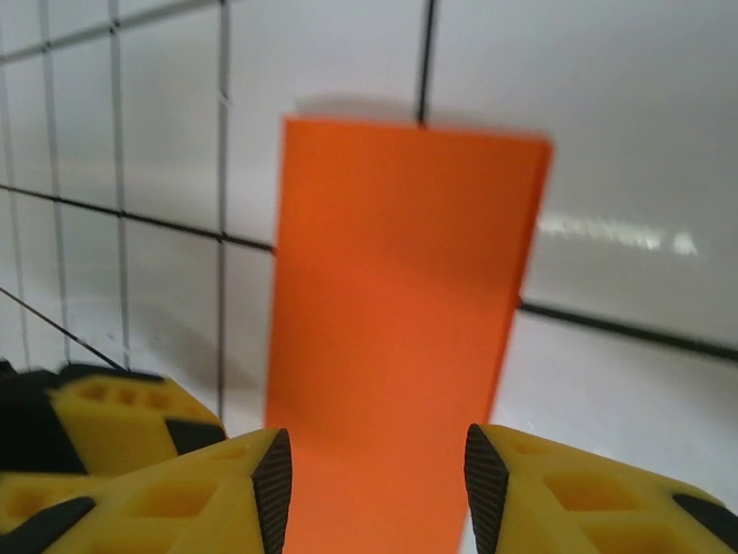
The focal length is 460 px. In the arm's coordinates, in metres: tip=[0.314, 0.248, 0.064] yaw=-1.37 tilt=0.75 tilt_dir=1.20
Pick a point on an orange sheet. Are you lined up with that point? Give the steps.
Orange sheet: at (406, 222)
Spot straight below the gripper: (488, 384)
Gap right in the picture ≈ -0.026 m
Gap up in the picture ≈ 0.049 m
Picture right, in the arm's axes = (cos(yaw), sin(yaw)) = (cos(-1.37), sin(-1.37)) = (0.199, -0.980)
Picture up, in the arm's axes = (-sin(yaw), cos(yaw)) = (0.980, 0.199)
Move = gap right × picture right + gap up × picture up = -0.026 × (0.199, -0.980) + 0.049 × (0.980, 0.199) = (0.043, 0.035) m
Goal = tip + move = (0.314, 0.248) + (0.043, 0.035) = (0.357, 0.283) m
Length of the move = √(0.043² + 0.035²) = 0.055 m
Lined up (within 0.02 m)? 0.055 ≥ 0.02, so no
